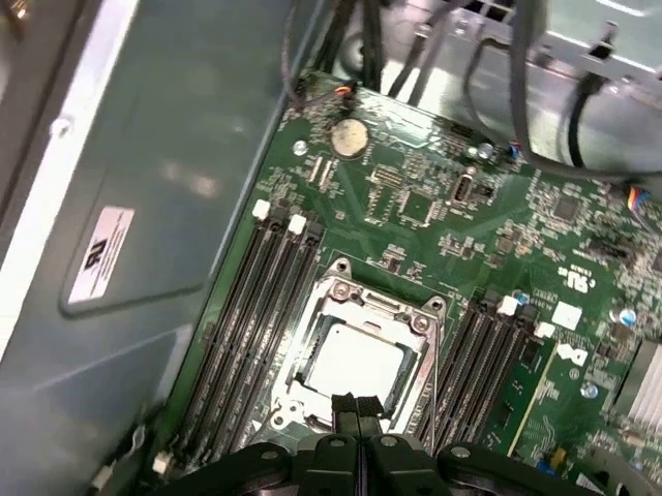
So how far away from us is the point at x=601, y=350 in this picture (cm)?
21.6
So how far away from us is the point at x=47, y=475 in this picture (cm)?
14.8
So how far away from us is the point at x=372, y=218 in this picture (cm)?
22.5
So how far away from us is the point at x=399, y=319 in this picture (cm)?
22.2
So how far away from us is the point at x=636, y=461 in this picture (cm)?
21.6
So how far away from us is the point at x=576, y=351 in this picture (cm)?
21.8
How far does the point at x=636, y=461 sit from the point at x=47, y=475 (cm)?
27.7
